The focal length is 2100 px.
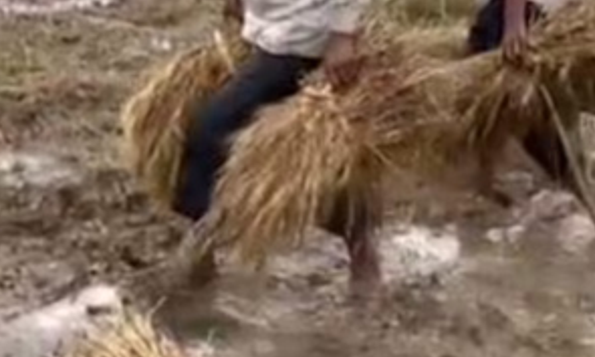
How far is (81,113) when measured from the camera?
7.86 metres

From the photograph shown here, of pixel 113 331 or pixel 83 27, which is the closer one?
pixel 113 331

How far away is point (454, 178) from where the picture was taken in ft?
22.5

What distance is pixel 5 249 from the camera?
659cm

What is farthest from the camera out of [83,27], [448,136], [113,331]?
[83,27]

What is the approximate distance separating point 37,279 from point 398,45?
1.30 metres

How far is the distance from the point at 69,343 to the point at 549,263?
6.03 feet

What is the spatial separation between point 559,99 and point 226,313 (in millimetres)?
1335

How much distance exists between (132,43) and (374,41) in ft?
9.09

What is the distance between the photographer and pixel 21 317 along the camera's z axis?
6.07 m

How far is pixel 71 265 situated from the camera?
647cm

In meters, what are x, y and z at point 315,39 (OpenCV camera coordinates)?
(0.05, -0.39, 5.81)

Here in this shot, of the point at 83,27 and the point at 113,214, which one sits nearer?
the point at 113,214

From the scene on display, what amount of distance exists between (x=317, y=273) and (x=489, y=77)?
0.81 metres

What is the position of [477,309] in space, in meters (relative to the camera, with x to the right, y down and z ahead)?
(0.55, 0.40, 6.44)

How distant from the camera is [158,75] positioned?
6.41 meters

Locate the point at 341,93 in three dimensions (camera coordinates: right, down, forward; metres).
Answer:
(0.12, -0.24, 5.90)

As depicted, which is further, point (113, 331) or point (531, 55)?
point (531, 55)

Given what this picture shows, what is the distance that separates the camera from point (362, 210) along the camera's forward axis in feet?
20.4

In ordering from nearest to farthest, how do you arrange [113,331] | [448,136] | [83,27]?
1. [113,331]
2. [448,136]
3. [83,27]

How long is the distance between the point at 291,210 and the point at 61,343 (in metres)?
0.74

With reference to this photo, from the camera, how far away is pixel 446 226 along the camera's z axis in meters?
7.16

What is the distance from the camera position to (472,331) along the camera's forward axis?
6.25 m
